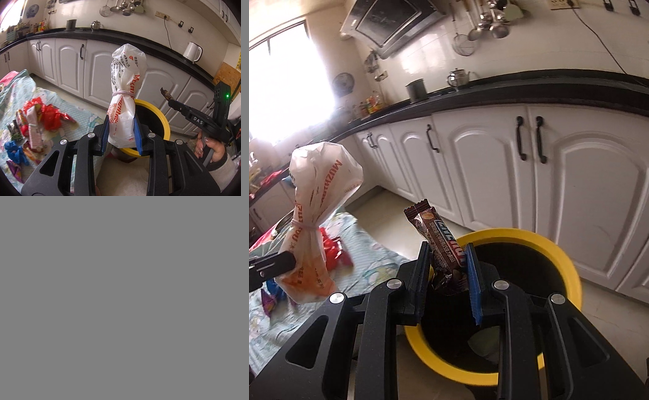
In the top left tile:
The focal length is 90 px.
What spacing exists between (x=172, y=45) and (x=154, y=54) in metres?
0.634

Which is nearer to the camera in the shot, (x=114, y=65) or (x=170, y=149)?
(x=170, y=149)

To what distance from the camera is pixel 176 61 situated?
18.60 inches

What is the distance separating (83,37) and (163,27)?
871mm

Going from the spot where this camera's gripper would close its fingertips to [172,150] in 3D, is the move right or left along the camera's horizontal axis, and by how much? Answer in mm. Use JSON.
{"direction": "right", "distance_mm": 44}

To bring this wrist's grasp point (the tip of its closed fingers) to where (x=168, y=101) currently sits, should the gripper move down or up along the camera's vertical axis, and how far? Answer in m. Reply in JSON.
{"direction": "up", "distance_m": 0.022}

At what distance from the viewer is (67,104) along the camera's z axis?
269 millimetres

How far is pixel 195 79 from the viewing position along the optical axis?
50.2 cm

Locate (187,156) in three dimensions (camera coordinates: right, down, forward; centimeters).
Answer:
(5.5, 4.9, 4.8)

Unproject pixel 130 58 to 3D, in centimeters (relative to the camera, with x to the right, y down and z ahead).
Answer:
(1.4, -5.4, 12.5)

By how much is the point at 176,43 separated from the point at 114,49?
0.807m

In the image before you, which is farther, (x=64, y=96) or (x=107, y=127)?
(x=64, y=96)

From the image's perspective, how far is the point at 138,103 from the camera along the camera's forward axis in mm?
449

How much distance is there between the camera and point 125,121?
0.109 m

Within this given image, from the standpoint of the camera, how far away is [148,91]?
2.229ft

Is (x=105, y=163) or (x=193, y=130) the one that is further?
(x=193, y=130)

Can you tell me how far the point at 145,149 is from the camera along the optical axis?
6.5 centimetres

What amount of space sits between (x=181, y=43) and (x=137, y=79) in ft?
3.712

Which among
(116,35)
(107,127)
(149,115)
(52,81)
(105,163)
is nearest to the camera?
(107,127)

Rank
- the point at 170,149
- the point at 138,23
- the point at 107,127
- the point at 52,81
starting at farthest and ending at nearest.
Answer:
the point at 52,81
the point at 138,23
the point at 107,127
the point at 170,149

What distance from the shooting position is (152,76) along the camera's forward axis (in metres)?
0.603

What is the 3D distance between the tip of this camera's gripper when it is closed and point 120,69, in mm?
74

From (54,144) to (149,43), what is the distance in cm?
107.4

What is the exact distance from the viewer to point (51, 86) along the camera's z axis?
40.51 inches

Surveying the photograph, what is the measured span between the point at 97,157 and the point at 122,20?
124.9 centimetres

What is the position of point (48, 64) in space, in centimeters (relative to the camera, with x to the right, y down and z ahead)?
(-84.7, -37.1, 81.0)

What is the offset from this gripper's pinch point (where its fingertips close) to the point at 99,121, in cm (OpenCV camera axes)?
(-6.1, 4.1, 13.5)
